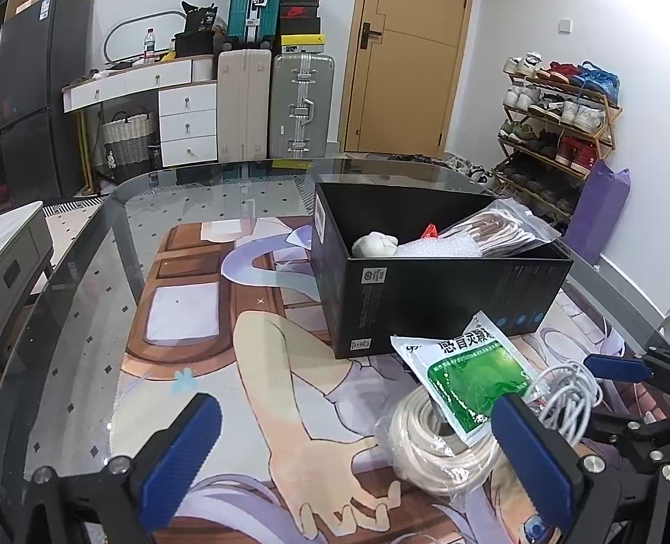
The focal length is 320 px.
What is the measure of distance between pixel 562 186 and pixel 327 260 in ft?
5.588

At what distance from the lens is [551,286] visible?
203 millimetres

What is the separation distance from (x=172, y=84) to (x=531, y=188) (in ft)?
6.690

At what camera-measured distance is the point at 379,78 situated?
6.860 feet

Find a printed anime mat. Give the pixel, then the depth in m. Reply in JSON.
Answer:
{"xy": [275, 373], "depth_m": 0.185}

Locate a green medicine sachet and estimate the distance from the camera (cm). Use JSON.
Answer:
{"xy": [470, 378], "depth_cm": 15.0}

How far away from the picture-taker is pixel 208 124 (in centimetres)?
161.7

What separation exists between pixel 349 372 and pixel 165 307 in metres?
0.148

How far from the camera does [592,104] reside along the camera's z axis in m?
1.017

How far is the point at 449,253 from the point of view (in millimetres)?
187

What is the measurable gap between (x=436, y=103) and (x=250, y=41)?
5.086 ft

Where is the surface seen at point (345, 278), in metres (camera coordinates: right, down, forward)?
(0.005, 0.003, 0.163)

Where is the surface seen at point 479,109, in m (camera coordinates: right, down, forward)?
(1.071, -1.280, 2.075)

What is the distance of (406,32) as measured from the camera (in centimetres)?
187.8

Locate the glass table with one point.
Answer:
(97,278)

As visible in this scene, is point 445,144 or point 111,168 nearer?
point 111,168

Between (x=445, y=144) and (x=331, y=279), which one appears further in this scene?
(x=445, y=144)

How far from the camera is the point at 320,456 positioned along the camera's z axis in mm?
143

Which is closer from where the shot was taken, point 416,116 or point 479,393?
point 479,393

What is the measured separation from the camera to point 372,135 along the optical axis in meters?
2.370

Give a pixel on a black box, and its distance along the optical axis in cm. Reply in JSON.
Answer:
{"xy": [443, 289], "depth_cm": 17.8}
